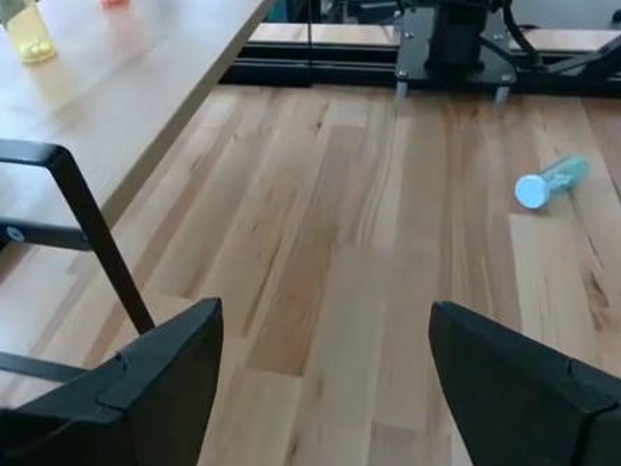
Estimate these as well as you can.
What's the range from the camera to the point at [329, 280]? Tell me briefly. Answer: Depth: 326 millimetres.
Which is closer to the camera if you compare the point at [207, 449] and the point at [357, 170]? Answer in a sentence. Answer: It's the point at [207, 449].
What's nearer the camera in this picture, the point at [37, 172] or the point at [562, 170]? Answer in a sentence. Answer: It looks like the point at [37, 172] is nearer.
